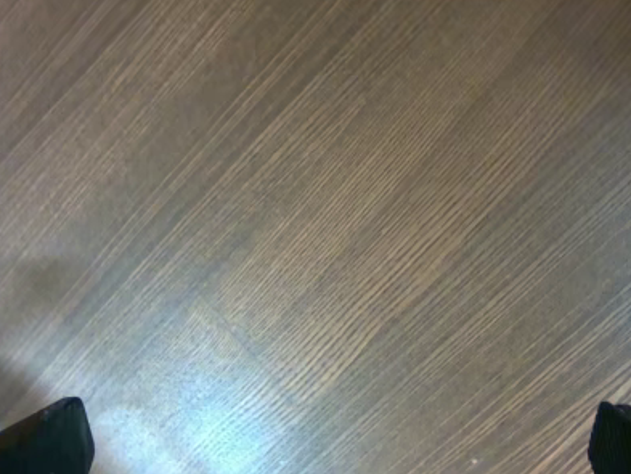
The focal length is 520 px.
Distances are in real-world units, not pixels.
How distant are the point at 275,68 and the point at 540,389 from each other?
252 mm

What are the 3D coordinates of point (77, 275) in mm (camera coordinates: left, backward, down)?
(161, -366, 26)

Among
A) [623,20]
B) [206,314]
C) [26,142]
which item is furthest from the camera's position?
[26,142]

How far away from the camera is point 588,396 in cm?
28.9

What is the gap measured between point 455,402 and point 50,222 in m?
0.294

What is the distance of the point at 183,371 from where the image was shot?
13.77 inches

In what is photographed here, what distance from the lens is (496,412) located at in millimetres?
302

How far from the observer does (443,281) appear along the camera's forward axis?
0.307 metres

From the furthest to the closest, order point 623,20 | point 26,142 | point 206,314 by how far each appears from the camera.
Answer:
point 26,142 > point 206,314 > point 623,20

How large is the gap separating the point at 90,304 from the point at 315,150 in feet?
0.612

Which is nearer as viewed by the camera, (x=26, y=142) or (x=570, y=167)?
(x=570, y=167)

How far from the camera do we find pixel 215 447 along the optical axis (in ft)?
1.135

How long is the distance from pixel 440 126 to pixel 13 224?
0.299 m

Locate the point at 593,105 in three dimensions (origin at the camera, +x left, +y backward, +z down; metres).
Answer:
(-0.158, -0.284, -0.075)

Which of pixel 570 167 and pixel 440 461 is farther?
pixel 440 461

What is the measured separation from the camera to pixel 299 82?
0.325 meters

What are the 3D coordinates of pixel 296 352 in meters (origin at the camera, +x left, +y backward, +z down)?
(0.011, -0.331, 0.073)

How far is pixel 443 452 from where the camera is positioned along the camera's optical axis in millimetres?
311

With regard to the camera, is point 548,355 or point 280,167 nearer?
point 548,355

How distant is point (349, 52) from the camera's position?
31.7 centimetres

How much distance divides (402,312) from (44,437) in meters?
0.250

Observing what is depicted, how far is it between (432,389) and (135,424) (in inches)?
7.89

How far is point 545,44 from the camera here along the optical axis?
0.289 meters
